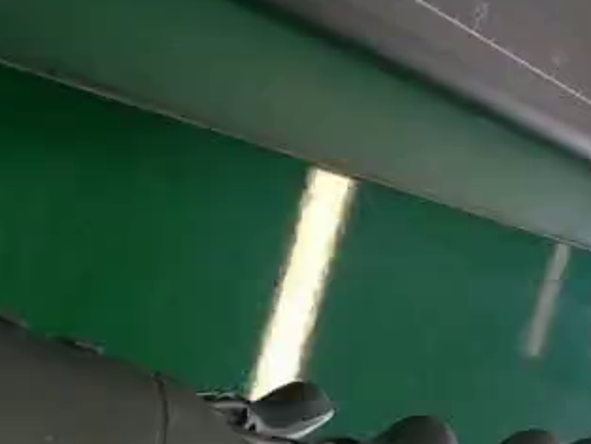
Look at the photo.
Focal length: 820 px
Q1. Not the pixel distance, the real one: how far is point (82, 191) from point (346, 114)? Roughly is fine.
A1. about 92 mm

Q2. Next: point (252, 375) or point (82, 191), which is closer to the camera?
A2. point (82, 191)

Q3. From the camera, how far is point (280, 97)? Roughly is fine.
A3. about 270 mm

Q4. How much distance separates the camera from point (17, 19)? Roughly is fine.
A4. about 217 mm

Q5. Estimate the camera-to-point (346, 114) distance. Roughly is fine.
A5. about 288 mm

